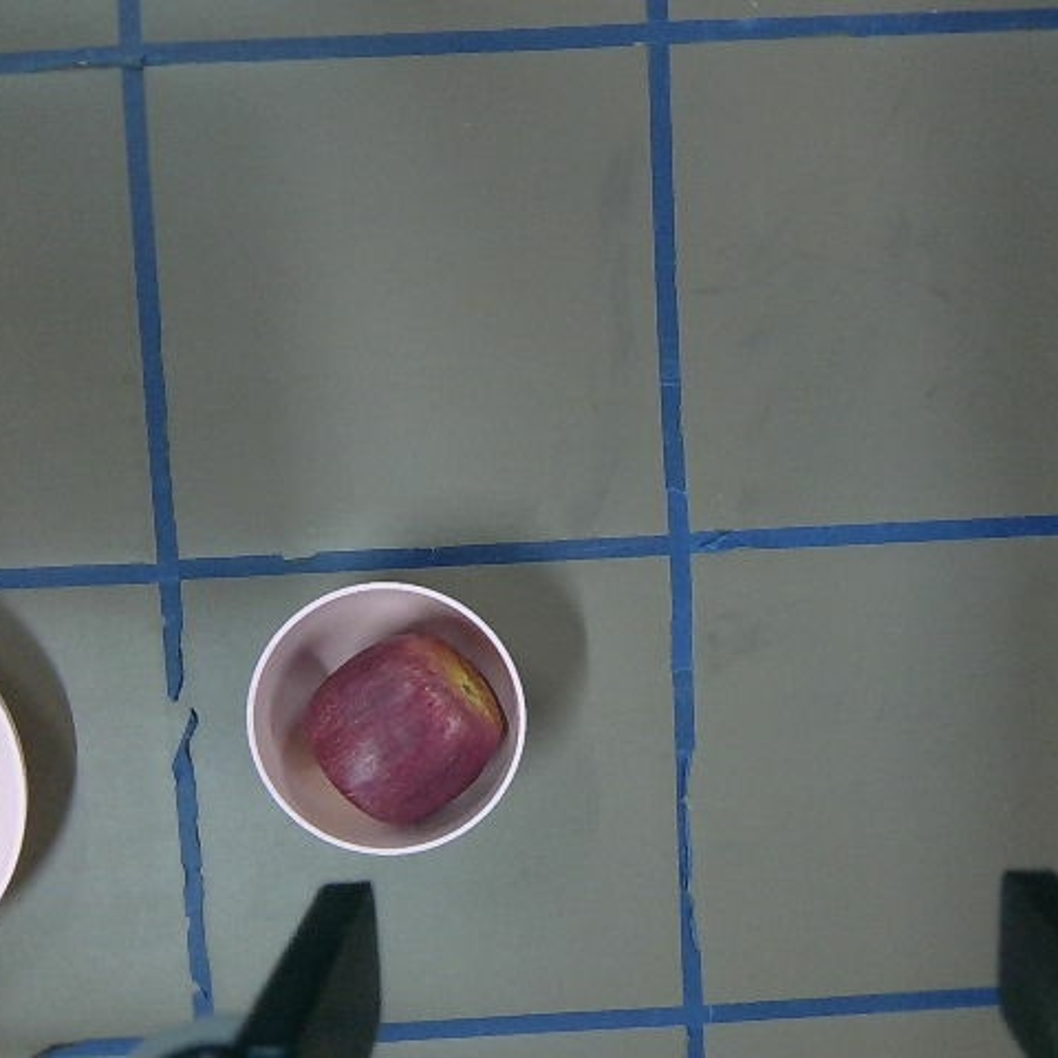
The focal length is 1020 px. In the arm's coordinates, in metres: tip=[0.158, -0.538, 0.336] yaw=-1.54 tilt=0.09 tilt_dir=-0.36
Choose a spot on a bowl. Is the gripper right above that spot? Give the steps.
Bowl: at (360, 616)
Going straight down, the gripper lands at: (614, 636)
Offset right in the image ≈ -0.121 m
Offset up in the image ≈ 0.015 m
Image right, in the arm's axes = (cos(yaw), sin(yaw)) = (cos(-1.54), sin(-1.54)) = (0.031, -1.000)
Image up, in the arm's axes = (-sin(yaw), cos(yaw)) = (1.000, 0.031)
Move = offset right × image right + offset up × image up = -0.121 × (0.031, -1.000) + 0.015 × (1.000, 0.031) = (0.011, 0.121) m
Target = tip + move = (0.158, -0.538) + (0.011, 0.121) = (0.169, -0.417) m
Length of the move = √(0.011² + 0.121²) = 0.121 m
Lined up (within 0.02 m)? 0.121 ≥ 0.02, so no
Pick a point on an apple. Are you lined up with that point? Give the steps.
Apple: at (404, 726)
Going straight down, the gripper lands at: (614, 636)
Offset right in the image ≈ -0.095 m
Offset up in the image ≈ -0.032 m
Image right, in the arm's axes = (cos(yaw), sin(yaw)) = (cos(-1.54), sin(-1.54)) = (0.031, -1.000)
Image up, in the arm's axes = (-sin(yaw), cos(yaw)) = (1.000, 0.031)
Move = offset right × image right + offset up × image up = -0.095 × (0.031, -1.000) + (-0.032) × (1.000, 0.031) = (-0.035, 0.094) m
Target = tip + move = (0.158, -0.538) + (-0.035, 0.094) = (0.123, -0.444) m
Length of the move = √((-0.035)² + 0.094²) = 0.100 m
Lined up (within 0.02 m)? 0.100 ≥ 0.02, so no
